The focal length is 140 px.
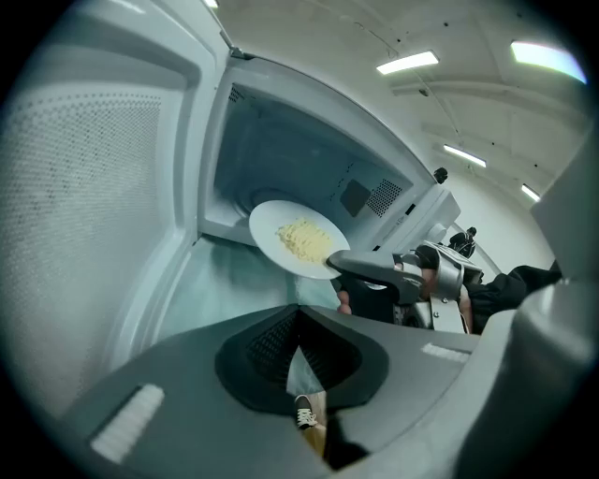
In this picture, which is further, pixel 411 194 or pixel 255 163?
pixel 255 163

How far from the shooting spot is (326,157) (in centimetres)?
38.6

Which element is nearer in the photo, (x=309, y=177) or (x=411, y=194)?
(x=411, y=194)

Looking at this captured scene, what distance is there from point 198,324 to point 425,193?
0.372 m

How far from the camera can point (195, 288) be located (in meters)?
0.144

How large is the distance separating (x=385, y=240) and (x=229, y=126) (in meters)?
0.327

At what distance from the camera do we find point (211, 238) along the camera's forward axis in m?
0.210

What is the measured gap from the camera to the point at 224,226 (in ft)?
0.631

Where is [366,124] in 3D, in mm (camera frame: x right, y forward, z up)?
(77, 128, 130)

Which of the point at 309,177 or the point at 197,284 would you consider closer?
the point at 197,284

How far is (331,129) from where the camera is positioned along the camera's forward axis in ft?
0.489

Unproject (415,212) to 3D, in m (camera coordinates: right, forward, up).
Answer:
(0.203, 0.207, 0.044)

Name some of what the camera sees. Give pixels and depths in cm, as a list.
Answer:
- plate (270, 232): 16.9 cm

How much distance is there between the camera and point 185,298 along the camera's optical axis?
0.425 ft

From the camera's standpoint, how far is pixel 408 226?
21.8 cm

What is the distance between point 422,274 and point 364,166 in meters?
0.288

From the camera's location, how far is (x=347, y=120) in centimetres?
12.6

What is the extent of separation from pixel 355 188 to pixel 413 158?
0.565ft
